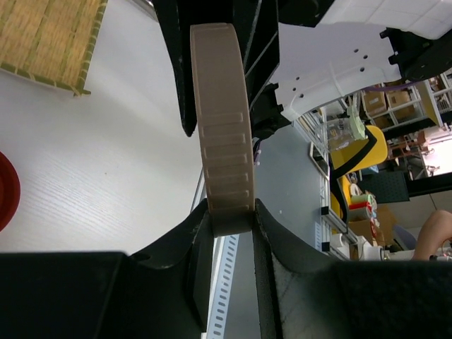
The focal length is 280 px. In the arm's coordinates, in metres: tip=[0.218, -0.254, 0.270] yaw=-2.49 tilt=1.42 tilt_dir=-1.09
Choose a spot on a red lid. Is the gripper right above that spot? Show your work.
Red lid: at (10, 185)
Going straight down, the gripper lands at: (62, 256)
Error right in the image ~ -0.071 m
Error up in the image ~ 0.058 m
Image right, in the arm's axes = (cos(yaw), sin(yaw)) = (cos(-2.49), sin(-2.49)) = (-0.795, -0.606)
Image up, in the arm's axes = (-sin(yaw), cos(yaw)) = (0.606, -0.795)
Move = error right * image right + error up * image up = -0.071 * (-0.795, -0.606) + 0.058 * (0.606, -0.795) = (0.092, -0.003) m
New position = tip + move = (0.218, -0.254) + (0.092, -0.003) = (0.310, -0.257) m
Distance to move = sqrt(0.092**2 + (-0.003)**2) = 0.092 m
Lined up (within 0.02 m)? 0.092 >= 0.02, so no
